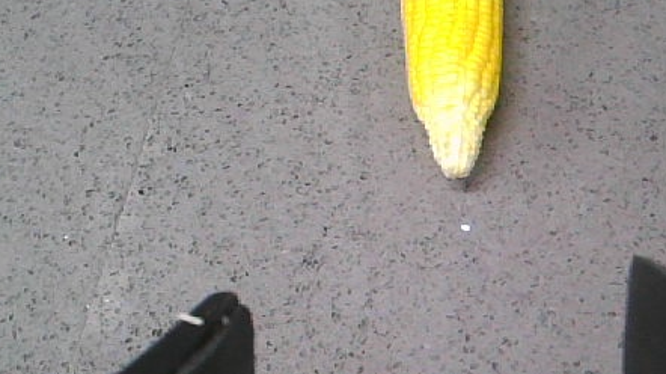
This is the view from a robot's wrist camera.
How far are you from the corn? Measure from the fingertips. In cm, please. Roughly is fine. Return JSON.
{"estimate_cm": 24}
